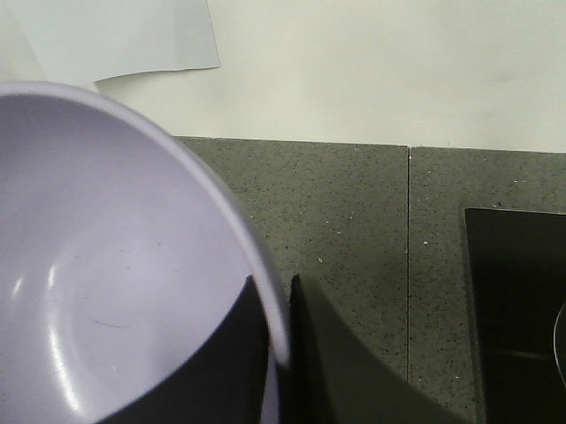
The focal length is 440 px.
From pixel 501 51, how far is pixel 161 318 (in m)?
0.450

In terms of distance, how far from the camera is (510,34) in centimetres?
44.4

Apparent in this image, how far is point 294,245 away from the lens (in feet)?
1.598

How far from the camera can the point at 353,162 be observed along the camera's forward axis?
0.565m

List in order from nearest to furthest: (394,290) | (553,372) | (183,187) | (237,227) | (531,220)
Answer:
(237,227) → (183,187) → (553,372) → (394,290) → (531,220)

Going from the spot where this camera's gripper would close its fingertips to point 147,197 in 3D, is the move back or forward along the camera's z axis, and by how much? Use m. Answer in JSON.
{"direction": "forward", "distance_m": 0.023}

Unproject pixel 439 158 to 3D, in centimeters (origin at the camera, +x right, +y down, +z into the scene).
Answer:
(19.6, -4.8, 55.2)

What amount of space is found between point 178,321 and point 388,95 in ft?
1.441

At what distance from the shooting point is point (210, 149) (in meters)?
0.614

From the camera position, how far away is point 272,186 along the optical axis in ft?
1.809

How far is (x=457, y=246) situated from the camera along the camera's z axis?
46.4 centimetres

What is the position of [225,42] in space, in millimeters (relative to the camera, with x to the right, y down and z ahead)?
(-68, -181, 516)

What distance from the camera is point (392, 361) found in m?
0.389

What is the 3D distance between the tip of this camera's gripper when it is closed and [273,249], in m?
0.368

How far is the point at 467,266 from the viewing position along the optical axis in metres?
0.446

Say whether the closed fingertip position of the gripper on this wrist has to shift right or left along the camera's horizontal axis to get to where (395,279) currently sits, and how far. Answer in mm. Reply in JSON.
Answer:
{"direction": "right", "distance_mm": 114}

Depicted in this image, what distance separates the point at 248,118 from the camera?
1.950 ft

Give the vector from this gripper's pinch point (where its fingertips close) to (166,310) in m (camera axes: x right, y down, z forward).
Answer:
(-0.040, 0.009, 0.031)

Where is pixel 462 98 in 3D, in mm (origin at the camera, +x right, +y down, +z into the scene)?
(206, -113, 507)

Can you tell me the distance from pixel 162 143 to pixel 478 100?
1.592 feet

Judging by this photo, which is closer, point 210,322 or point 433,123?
point 210,322

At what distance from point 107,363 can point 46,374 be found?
2.0 centimetres

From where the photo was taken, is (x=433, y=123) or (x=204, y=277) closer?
(x=204, y=277)

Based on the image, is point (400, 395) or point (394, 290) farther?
point (394, 290)

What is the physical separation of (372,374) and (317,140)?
0.537m

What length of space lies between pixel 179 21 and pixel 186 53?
0.039 m

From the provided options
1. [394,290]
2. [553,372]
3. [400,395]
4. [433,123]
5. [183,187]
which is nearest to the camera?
[400,395]
